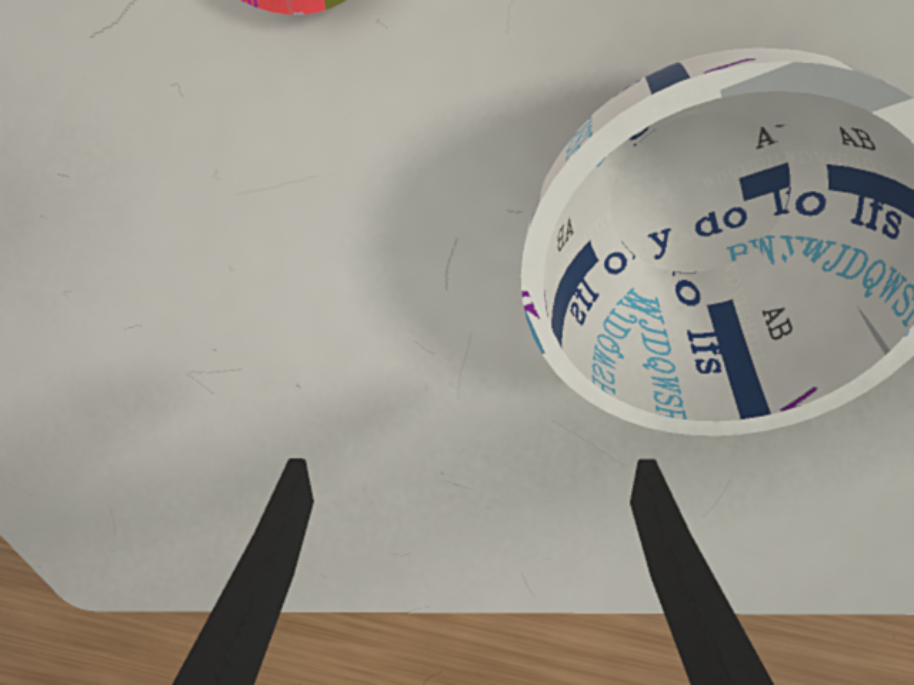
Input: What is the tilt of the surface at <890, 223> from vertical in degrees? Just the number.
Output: 16
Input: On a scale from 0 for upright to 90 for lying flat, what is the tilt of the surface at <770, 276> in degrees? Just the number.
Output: 37
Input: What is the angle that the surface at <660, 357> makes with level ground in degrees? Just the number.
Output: 73
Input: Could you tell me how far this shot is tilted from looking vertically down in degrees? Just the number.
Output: 37
